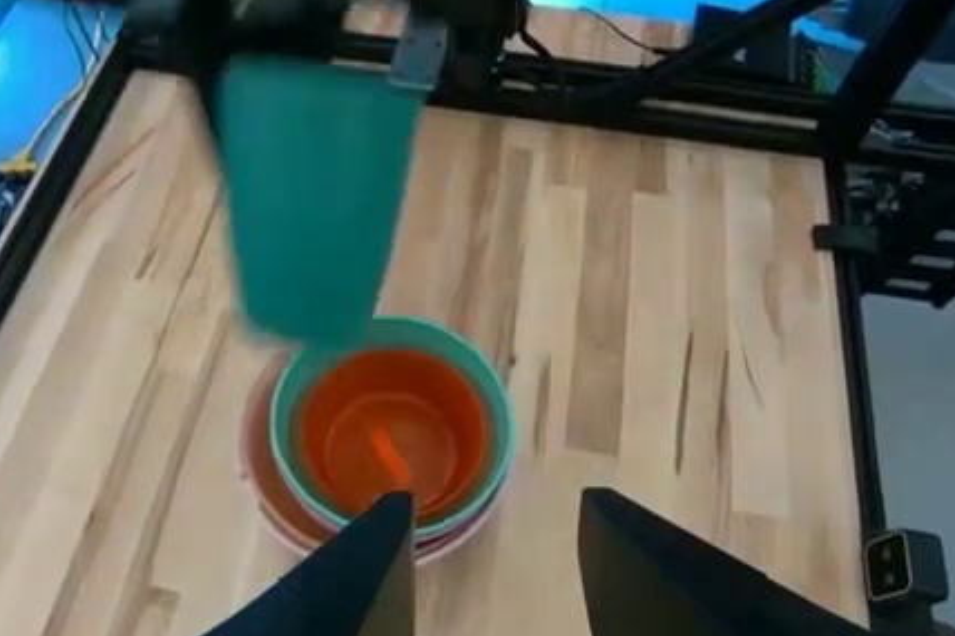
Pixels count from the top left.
**Question:** Can you tell me which way the gripper should slide sideways to avoid the green cup @ 309,195?
**Answer:** Right.

**Question:** Relative to the orange-red bowl innermost @ 391,429, where is the green cup @ 309,195 along the camera's left/right, up/down and forward/back axes?
**Answer:** 0.9 in left, 3.8 in up, 9.7 in back.

